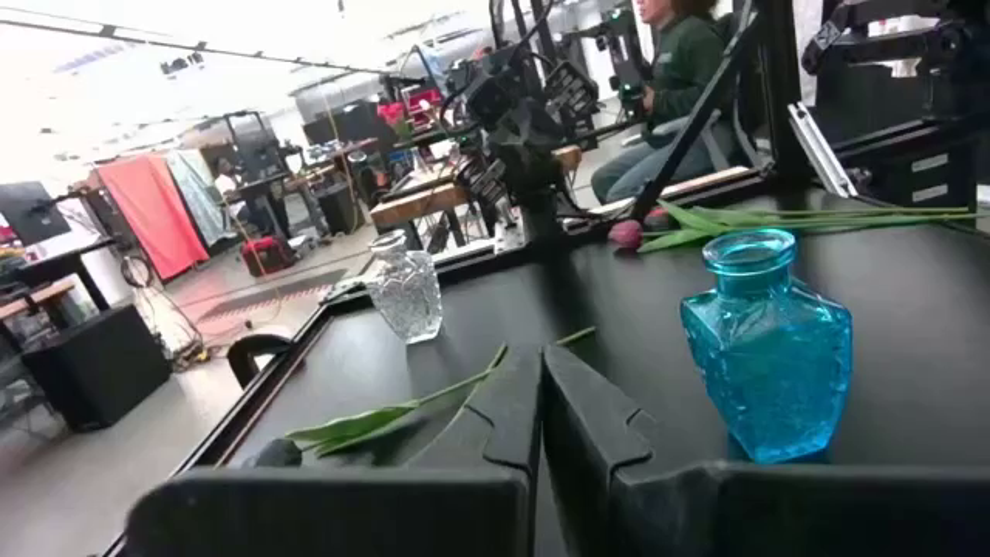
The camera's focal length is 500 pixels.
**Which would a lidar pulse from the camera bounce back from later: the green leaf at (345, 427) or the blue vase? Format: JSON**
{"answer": "the green leaf"}

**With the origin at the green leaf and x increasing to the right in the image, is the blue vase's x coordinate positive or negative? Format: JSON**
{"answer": "positive"}

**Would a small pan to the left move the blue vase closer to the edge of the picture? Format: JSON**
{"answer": "yes"}

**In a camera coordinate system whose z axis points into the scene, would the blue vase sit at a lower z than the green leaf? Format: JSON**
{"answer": "yes"}

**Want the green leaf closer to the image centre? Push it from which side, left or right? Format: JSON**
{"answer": "left"}

